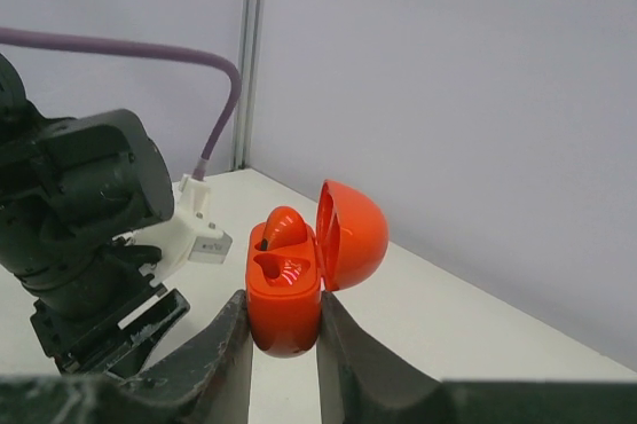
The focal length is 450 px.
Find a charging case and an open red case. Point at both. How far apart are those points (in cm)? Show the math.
Charging case: at (348, 232), depth ≈ 11.2 cm
Open red case: at (286, 292), depth ≈ 11.3 cm
Offset across the image ≈ 2.2 cm
Depth offset = 11.3 − 11.2 = 0.1 cm
Total distance = √(offset across the image² + depth offset²) = √(2.2² + 0.1²) = 2.2 cm
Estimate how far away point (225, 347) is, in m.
0.095
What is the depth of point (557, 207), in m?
0.577
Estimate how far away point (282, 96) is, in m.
0.882
